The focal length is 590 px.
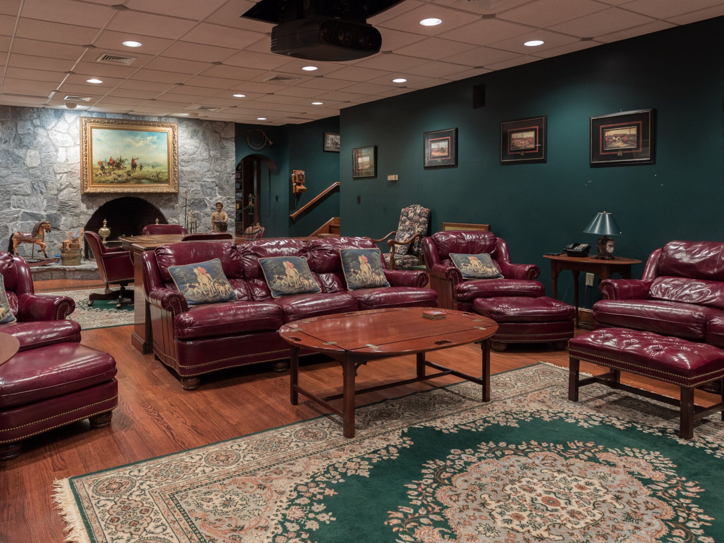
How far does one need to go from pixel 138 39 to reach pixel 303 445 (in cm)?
445

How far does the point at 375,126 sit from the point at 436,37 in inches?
149

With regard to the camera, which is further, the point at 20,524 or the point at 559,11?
the point at 559,11

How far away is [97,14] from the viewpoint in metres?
4.96

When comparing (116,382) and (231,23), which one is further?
(231,23)

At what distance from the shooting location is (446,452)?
3.08m

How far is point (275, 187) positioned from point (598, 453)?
429 inches

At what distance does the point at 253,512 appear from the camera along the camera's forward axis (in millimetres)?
2534

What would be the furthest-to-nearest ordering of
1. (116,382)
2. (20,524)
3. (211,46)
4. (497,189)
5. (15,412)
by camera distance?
(497,189) > (211,46) > (116,382) > (15,412) > (20,524)

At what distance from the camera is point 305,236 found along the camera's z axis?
38.6 ft

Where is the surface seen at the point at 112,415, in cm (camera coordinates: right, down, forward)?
(-153, 89, 373)

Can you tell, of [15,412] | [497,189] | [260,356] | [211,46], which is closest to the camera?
[15,412]

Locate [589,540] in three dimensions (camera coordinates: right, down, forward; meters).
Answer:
(0.89, 1.05, 2.27)

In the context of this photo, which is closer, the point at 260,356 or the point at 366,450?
the point at 366,450

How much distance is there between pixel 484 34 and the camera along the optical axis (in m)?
5.51

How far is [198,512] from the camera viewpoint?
2534 millimetres

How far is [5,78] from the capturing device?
25.2 feet

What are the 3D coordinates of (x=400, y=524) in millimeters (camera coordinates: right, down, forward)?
(160, 1024, 2401)

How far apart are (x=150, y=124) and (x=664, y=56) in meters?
8.90

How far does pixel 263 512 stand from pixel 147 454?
952mm

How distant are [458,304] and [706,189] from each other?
2.44 meters

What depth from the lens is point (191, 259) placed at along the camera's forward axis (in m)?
5.02

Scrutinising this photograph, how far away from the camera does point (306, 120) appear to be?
11.8 meters
